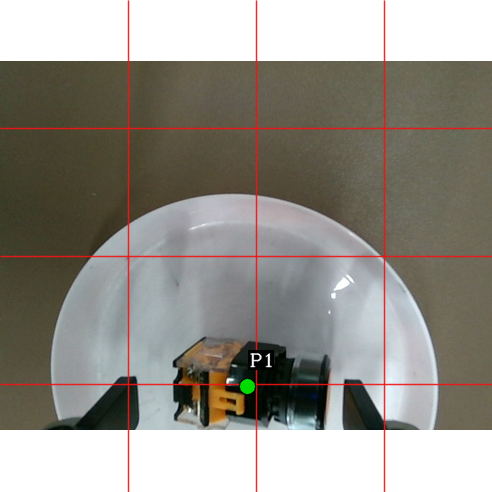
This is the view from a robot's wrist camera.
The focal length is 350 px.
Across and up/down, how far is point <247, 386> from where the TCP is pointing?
right 0.2cm / up 1.0cm

